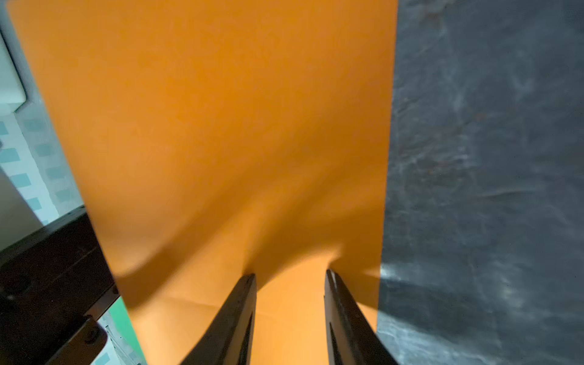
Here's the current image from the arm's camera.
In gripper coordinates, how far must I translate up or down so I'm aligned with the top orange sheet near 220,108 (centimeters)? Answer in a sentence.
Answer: In the tool frame, the vertical correction needed to align with the top orange sheet near 220,108 is 7.6 centimeters up.
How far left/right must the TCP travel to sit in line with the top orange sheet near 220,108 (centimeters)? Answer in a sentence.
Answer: The horizontal offset in the image from the tool tip to the top orange sheet near 220,108 is 2.4 centimeters to the left.
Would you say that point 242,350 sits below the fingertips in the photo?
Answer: Yes.
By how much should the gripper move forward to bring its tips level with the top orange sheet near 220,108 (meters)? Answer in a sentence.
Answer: The gripper's remaining advance to be level with the top orange sheet near 220,108 is 0.011 meters.
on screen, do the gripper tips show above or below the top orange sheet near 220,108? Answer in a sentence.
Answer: The gripper tips appear below the top orange sheet near 220,108 in the picture.
